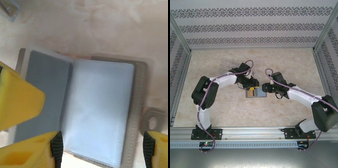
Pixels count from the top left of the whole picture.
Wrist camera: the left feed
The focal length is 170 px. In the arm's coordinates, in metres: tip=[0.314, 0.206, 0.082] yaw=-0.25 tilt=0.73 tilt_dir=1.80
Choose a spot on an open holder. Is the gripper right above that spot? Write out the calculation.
Open holder: pixel (101, 108)
Spot straight below the gripper: (130, 127)
Gap right in the image ≈ -0.026 m
Gap up in the image ≈ 0.017 m
Image right, in the arm's axes = (cos(yaw), sin(yaw)) = (cos(-0.25), sin(-0.25)) = (0.969, -0.247)
Image up, in the arm's axes = (-sin(yaw), cos(yaw)) = (0.247, 0.969)
Move = gap right · image right + gap up · image up = -0.026 · (0.969, -0.247) + 0.017 · (0.247, 0.969) = (-0.021, 0.023) m
Target = tip + move = (0.314, 0.206) + (-0.021, 0.023) = (0.293, 0.229) m
Distance to move = √((-0.021)² + 0.023²) = 0.031 m
Lined up (within 0.02 m)? 0.031 ≥ 0.02, so no
